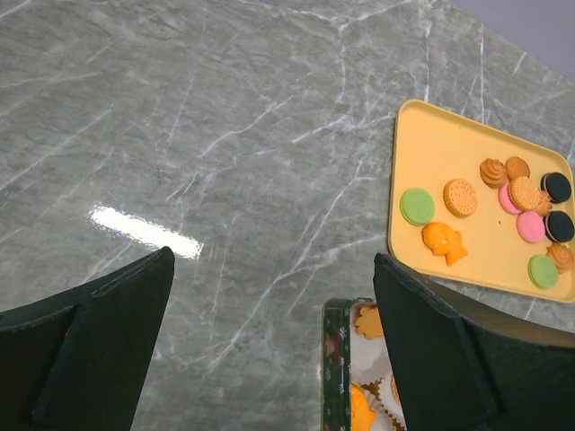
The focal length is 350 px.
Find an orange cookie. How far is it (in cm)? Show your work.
Location: (460, 197)
Endpoints: (455, 179), (465, 216)
Size in pixels = sqrt((465 - 455)^2 + (216 - 179)^2) = 38 px
Real size: about 4.9 cm
Distance = focal length * real size / size in pixels = 350 * 4.9 / 38 = 45.1 cm
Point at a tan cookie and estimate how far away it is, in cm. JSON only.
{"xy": [368, 323], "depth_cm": 35.3}
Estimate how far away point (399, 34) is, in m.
0.483
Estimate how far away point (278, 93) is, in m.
0.400
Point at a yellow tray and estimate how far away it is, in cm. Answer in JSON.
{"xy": [442, 145], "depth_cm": 46.2}
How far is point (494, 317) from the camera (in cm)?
8.2
